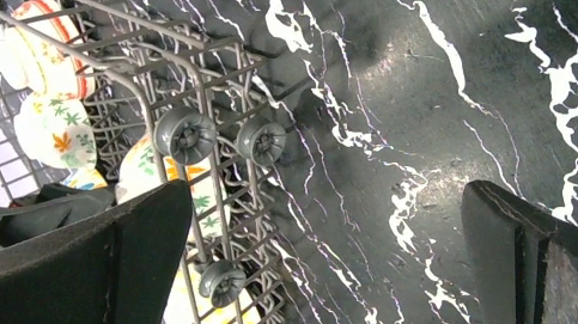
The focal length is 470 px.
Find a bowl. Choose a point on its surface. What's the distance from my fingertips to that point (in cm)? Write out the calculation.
Where the fingertips would meet: at (327, 187), depth ≈ 14.9 cm
Bowl: at (53, 127), depth ≈ 52.4 cm
Forward = object depth - fingertip depth = 52.4 - 14.9 = 37.5 cm
Right of the fingertips ≈ -32.8 cm
Down from the fingertips ≈ -2.5 cm
Distance = √(forward² + right² + down²) = √(37.5² + (-32.8)² + (-2.5)²) = 49.9 cm
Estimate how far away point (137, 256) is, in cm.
10.8
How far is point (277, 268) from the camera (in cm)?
43.2
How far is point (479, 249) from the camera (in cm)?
13.5
